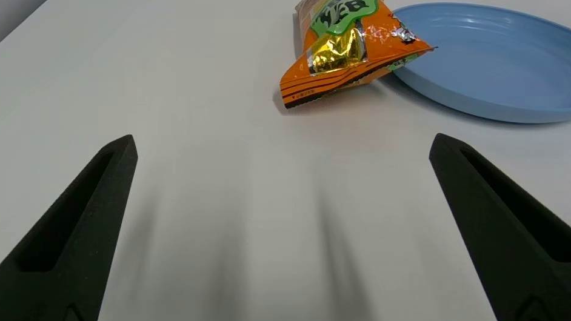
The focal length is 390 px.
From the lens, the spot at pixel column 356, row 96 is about 33 centimeters away.
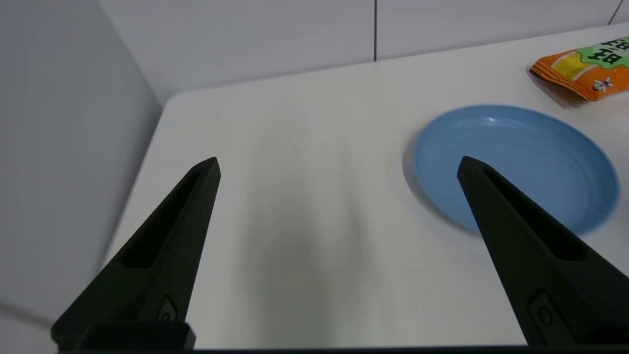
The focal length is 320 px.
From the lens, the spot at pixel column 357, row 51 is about 54 centimeters away.
